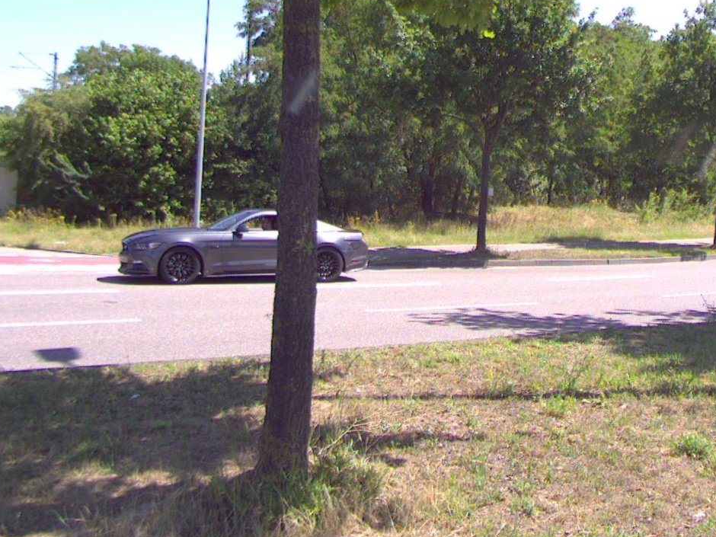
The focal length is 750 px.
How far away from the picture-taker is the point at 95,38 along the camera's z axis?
47.0m

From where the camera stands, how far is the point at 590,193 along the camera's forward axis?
136 ft

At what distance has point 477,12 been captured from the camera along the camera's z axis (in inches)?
160

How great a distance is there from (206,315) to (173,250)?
14.0 feet

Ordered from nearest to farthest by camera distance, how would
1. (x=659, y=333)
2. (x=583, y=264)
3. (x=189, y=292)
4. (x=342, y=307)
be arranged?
1. (x=659, y=333)
2. (x=342, y=307)
3. (x=189, y=292)
4. (x=583, y=264)

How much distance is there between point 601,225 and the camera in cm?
2984

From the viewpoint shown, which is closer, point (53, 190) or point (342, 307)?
point (342, 307)

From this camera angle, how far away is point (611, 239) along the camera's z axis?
84.7ft

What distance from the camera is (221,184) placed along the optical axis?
92.2 feet

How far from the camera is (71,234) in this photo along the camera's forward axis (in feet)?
75.0

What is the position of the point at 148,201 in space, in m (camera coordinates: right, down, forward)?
(-7.21, -2.27, 26.89)

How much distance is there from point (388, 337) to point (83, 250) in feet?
47.8

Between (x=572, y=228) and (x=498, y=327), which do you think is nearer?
(x=498, y=327)

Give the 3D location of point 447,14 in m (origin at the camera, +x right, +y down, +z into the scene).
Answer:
(0.53, -1.45, 4.33)

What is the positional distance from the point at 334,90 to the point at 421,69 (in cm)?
1177

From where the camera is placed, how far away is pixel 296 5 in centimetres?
328

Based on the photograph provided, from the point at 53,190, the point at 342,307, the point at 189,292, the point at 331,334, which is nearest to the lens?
the point at 331,334

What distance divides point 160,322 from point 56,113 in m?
21.2

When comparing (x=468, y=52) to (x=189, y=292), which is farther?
(x=468, y=52)

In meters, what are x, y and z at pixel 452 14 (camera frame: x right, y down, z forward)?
(0.56, -1.43, 4.28)

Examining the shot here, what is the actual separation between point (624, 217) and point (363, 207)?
45.8 ft

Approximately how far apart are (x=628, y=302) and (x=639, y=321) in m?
3.11

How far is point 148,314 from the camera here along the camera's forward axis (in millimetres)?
9574
